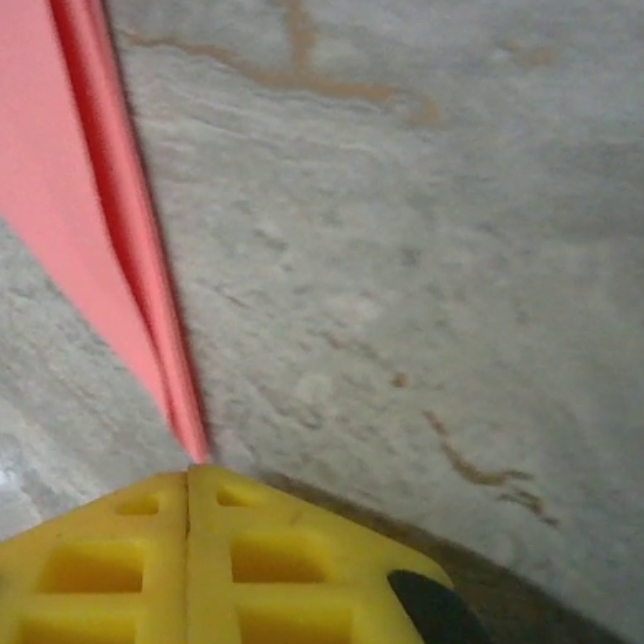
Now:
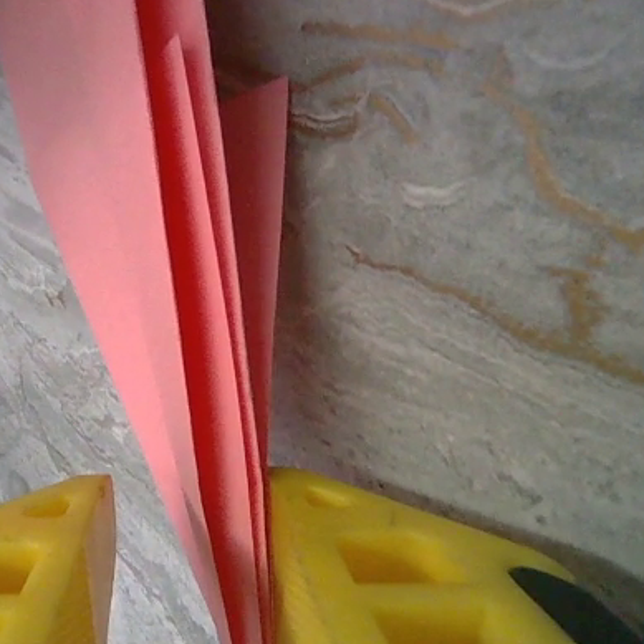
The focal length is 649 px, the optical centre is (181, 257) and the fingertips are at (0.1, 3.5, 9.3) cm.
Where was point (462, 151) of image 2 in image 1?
out of view
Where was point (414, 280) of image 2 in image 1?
[177, 49]
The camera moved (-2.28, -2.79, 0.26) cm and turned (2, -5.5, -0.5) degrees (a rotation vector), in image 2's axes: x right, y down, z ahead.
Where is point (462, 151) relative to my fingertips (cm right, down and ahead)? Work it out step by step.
In image 1: out of view, so can't triangulate
Depth by eye ≈ 7.5 cm
Right of the camera = (x − centre x) × depth ÷ focal length = (462 − 181) × 7.5 ÷ 649 = 3.2 cm
Down from the camera = (y − centre y) × depth ÷ focal length = (151 − 257) × 7.5 ÷ 649 = -1.2 cm
Offset = (right, down, depth) − fingertips = (3.2, -1.2, 7.5) − (0.1, 3.5, 9.3) = (3.1, -4.7, -1.8) cm
Is that point where the fingertips would close? no
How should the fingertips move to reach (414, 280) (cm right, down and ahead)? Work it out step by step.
In image 1: (177, 49)
Lens distortion: small
Without the rotation = (177, 49) rotated by (-2, 5.5, 0.5) degrees = (241, 73)
Disparity in y = 73 − 280 = -207 px
Pixels from centre = 73 − 257 = -184 px
Depth = (focal length × move down − pixels from centre × move ahead) ÷ disparity = (649 × (-2.79) − (-184) × 0.26) ÷ (-207) = (-1810.71 − (-47.84)) ÷ (-207) = -1762.87 ÷ (-207) = 8.5 cm
Right of the camera = (x − centre x) × depth ÷ focal length = (414 − 181) × 8.5 ÷ 649 = 3.1 cm
Down from the camera = (y − centre y) × depth ÷ focal length = (280 − 257) × 8.5 ÷ 649 = 0.3 cm
Offset = (right, down, depth) − fingertips = (3.1, 0.3, 8.5) − (0.1, 3.5, 9.3) = (3.0, -3.2, -0.8) cm
Is that point where the fingertips would close? no
